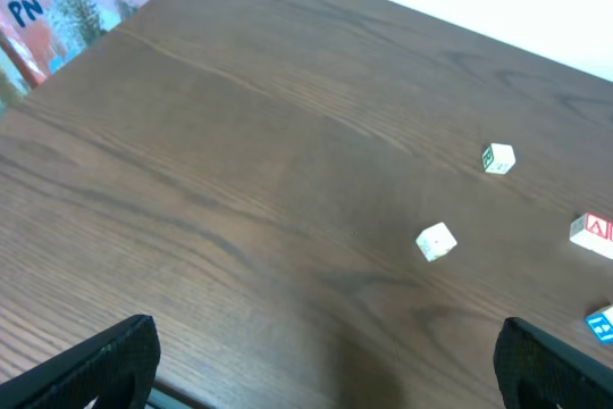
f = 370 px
remaining TCP advance to the block at (x=612, y=323) ... 229 mm
remaining stroke from the fingertips to the white cube at (x=436, y=242) ... 292 mm
the white cube at (x=436, y=242) side relative to gripper (left/right) ... right
the block at (x=612, y=323) horizontal side vs hand ... right
